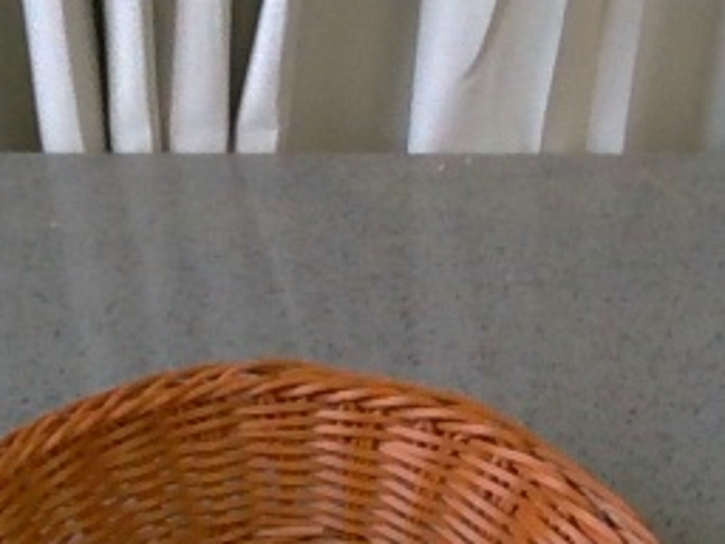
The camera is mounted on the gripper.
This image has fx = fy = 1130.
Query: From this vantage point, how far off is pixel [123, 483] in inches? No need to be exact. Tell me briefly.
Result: Roughly 14 inches.
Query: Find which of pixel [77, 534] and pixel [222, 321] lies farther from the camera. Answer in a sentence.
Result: I think pixel [222, 321].
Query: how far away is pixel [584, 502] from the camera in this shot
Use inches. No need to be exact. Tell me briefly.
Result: Looks like 13 inches.
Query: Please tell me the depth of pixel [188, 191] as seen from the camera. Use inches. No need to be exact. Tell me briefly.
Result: Depth: 24 inches.
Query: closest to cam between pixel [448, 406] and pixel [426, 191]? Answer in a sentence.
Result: It looks like pixel [448, 406] is nearer.
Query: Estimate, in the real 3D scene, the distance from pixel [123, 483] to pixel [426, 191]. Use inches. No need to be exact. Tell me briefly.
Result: About 12 inches.
